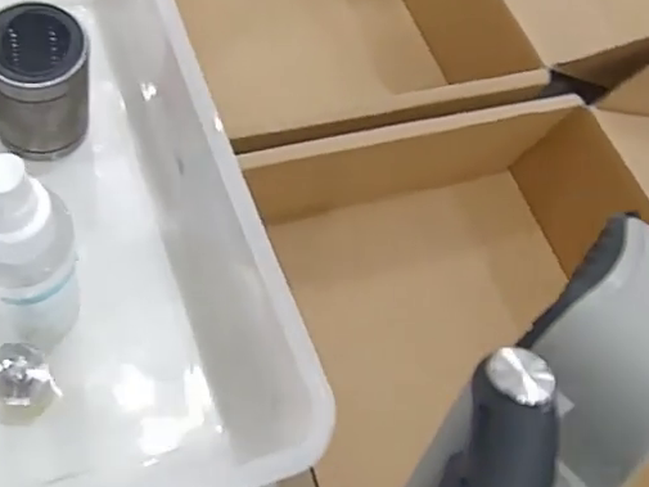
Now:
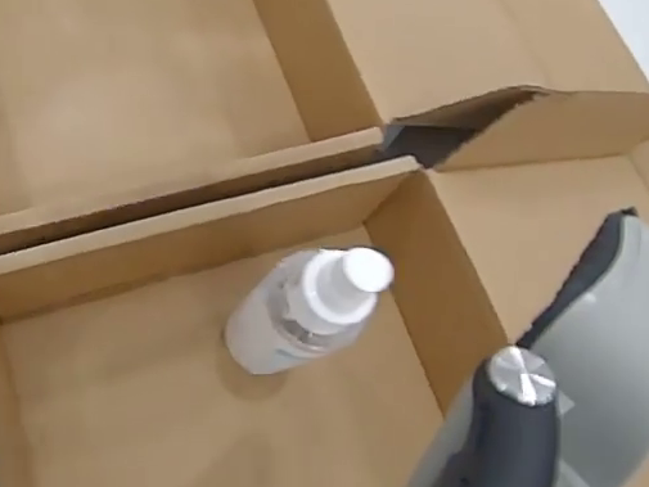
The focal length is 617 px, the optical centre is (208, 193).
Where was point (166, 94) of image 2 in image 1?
[327, 52]
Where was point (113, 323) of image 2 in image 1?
[305, 242]
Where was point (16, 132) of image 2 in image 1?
hidden
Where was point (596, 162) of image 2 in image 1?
out of view
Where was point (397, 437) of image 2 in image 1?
hidden
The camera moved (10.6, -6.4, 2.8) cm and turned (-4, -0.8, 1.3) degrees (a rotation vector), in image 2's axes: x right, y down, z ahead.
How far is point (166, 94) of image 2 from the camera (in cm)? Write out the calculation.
Match in image 1: (327, 52)
Lens distortion: small
Without the rotation = (327, 52) rotated by (4, 0.8, -1.3) degrees = (335, 3)
Disparity in x = 335 − 166 = 169 px
Pixels from centre = 335 − 208 = 127 px
Depth = (focal length × move right − pixels from centre × move ahead) / disparity = (617 × 10.6 − 127 × 2.8) / 169 = (6540.2 − 355.6) / 169 = 6184.6 / 169 = 36.6 cm
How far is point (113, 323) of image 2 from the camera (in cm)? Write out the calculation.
Match in image 1: (305, 242)
Lens distortion: small
Without the rotation = (305, 242) rotated by (4, 0.8, -1.3) degrees = (314, 197)
Disparity in x = 314 − 113 = 201 px
Pixels from centre = 314 − 208 = 106 px
Depth = (focal length × move right − pixels from centre × move ahead) / disparity = (617 × 10.6 − 106 × 2.8) / 201 = (6540.2 − 296.8) / 201 = 6243.4 / 201 = 31.1 cm
